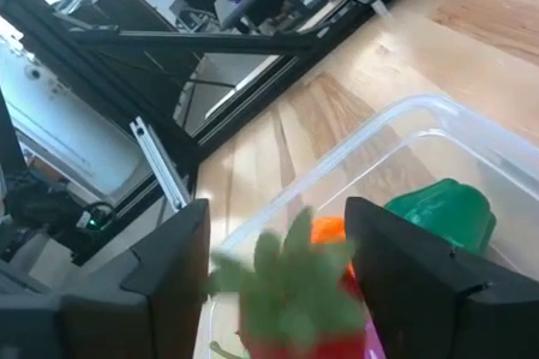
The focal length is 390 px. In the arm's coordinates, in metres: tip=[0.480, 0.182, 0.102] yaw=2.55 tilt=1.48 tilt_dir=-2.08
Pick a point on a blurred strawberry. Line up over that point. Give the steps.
Blurred strawberry: at (282, 286)
Going straight down, the gripper lands: below the image
Offset right in the image: about -0.007 m
Offset up in the image: about -0.017 m (measured parallel to the ground, though from here the point appears above the landing spot)
Image right, in the arm's axes = (cos(yaw), sin(yaw)) = (cos(2.55), sin(2.55)) = (-0.830, 0.558)
Image up, in the arm's axes = (-sin(yaw), cos(yaw)) = (-0.558, -0.830)
Move = offset right * image right + offset up * image up = -0.007 * (-0.830, 0.558) + (-0.017) * (-0.558, -0.830) = (0.015, 0.010) m
Target = tip + move = (0.480, 0.182) + (0.015, 0.010) = (0.495, 0.192) m
Distance to move = sqrt(0.015^2 + 0.010^2) = 0.018 m
Lined up before the move (within 0.02 m)? 0.018 < 0.02, so yes
